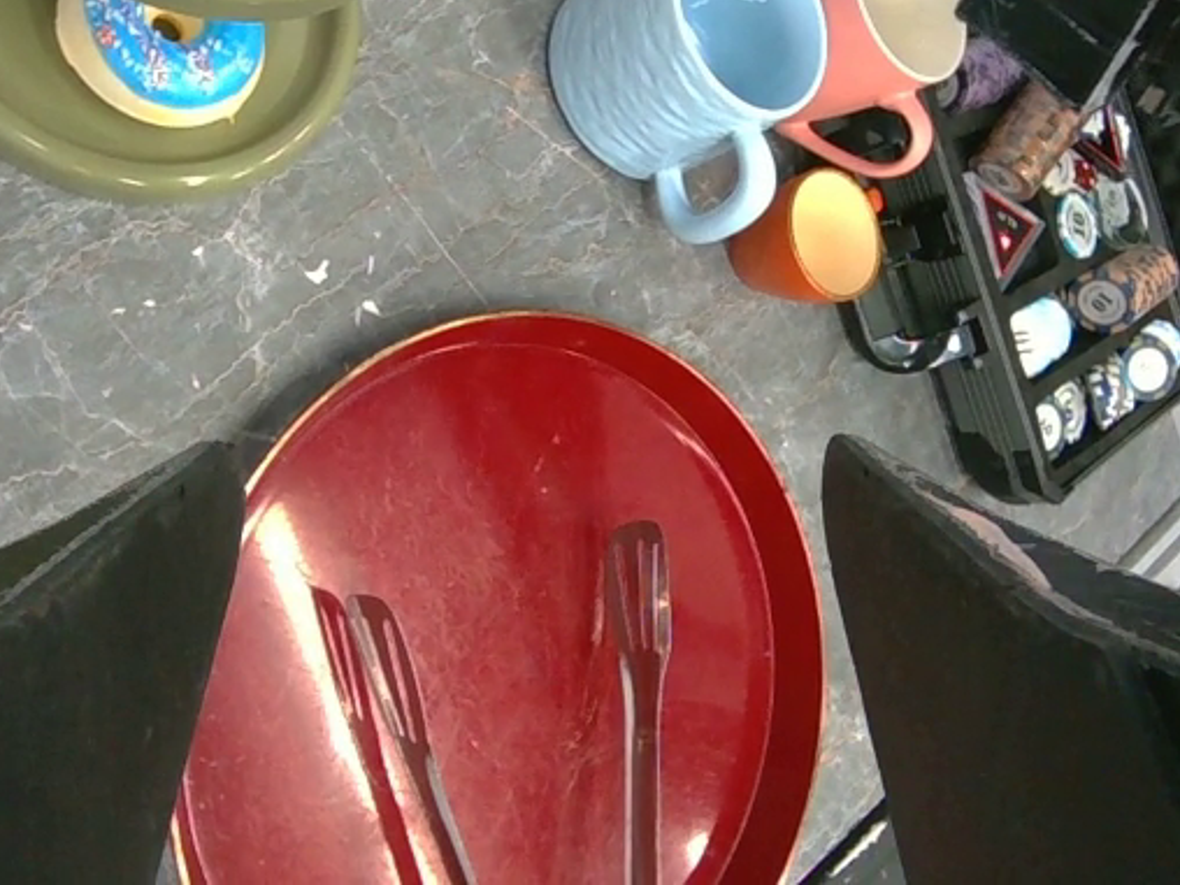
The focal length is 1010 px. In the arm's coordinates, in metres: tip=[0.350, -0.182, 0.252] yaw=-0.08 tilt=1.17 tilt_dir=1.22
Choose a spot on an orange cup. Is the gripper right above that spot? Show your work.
Orange cup: at (809, 247)
Going straight down, the gripper lands at: (172, 510)
Gap right in the picture ~ 0.268 m
Gap up in the picture ~ 0.122 m
Picture right, in the arm's axes = (cos(yaw), sin(yaw)) = (cos(-0.08), sin(-0.08)) = (0.997, -0.080)
Picture up, in the arm's axes = (-sin(yaw), cos(yaw)) = (0.080, 0.997)
Move = gap right * picture right + gap up * picture up = 0.268 * (0.997, -0.080) + 0.122 * (0.080, 0.997) = (0.277, 0.100) m
New position = tip + move = (0.350, -0.182) + (0.277, 0.100) = (0.627, -0.082) m
Distance to move = sqrt(0.277**2 + 0.100**2) = 0.294 m
Lined up (within 0.02 m)? 0.294 >= 0.02, so no
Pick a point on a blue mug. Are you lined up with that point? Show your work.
Blue mug: at (686, 59)
Going straight down, the gripper lands at: (172, 510)
Gap right in the picture ~ 0.170 m
Gap up in the picture ~ 0.177 m
Picture right, in the arm's axes = (cos(yaw), sin(yaw)) = (cos(-0.08), sin(-0.08)) = (0.997, -0.080)
Picture up, in the arm's axes = (-sin(yaw), cos(yaw)) = (0.080, 0.997)
Move = gap right * picture right + gap up * picture up = 0.170 * (0.997, -0.080) + 0.177 * (0.080, 0.997) = (0.184, 0.163) m
New position = tip + move = (0.350, -0.182) + (0.184, 0.163) = (0.534, -0.019) m
Distance to move = sqrt(0.184**2 + 0.163**2) = 0.246 m
Lined up (within 0.02 m)? 0.246 >= 0.02, so no
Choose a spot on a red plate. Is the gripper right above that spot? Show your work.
Red plate: at (521, 430)
Going straight down, the gripper lands at: (172, 510)
Gap right in the picture ~ 0.142 m
Gap up in the picture ~ 0.034 m
Picture right, in the arm's axes = (cos(yaw), sin(yaw)) = (cos(-0.08), sin(-0.08)) = (0.997, -0.080)
Picture up, in the arm's axes = (-sin(yaw), cos(yaw)) = (0.080, 0.997)
Move = gap right * picture right + gap up * picture up = 0.142 * (0.997, -0.080) + 0.034 * (0.080, 0.997) = (0.144, 0.023) m
New position = tip + move = (0.350, -0.182) + (0.144, 0.023) = (0.494, -0.159) m
Distance to move = sqrt(0.144**2 + 0.023**2) = 0.146 m
Lined up (within 0.02 m)? 0.146 >= 0.02, so no
